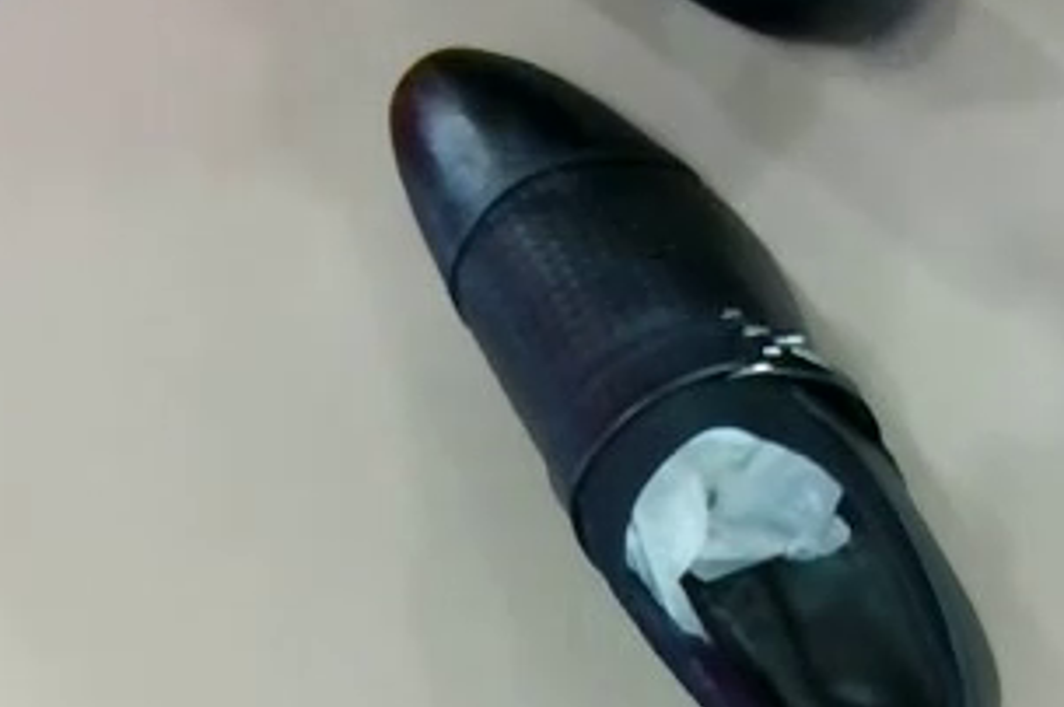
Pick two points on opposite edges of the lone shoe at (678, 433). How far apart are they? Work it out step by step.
Real span ≈ 7.4 cm
Edge pixels: (560, 496), (817, 360)
Apparent span = √((817 − 560)² + (496 − 360)²) = 291 px
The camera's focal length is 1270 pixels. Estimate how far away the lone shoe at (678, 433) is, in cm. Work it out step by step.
Depth = focal length × real span / apparent span = 1270 × 7.4 / 291 = 32.3 cm
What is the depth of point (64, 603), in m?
0.45
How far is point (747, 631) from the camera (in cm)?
35.8
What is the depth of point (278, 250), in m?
0.43
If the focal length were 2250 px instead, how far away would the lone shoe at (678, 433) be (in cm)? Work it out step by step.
Depth = focal length × real span / apparent span = 2250 × 7.4 / 291 = 57.2 cm
